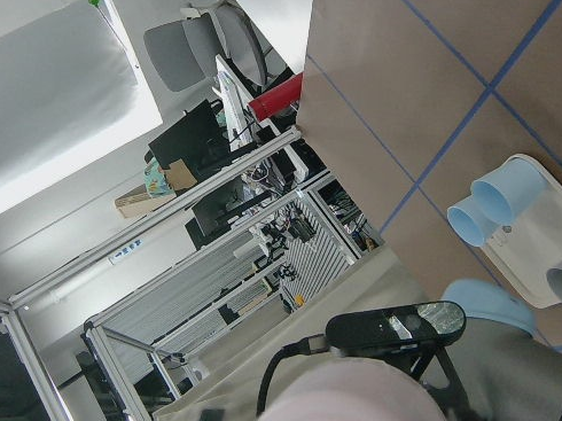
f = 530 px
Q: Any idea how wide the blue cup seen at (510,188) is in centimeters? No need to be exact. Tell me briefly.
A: I'd say 7 centimetres.
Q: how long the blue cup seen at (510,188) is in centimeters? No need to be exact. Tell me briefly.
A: 10 centimetres, roughly.
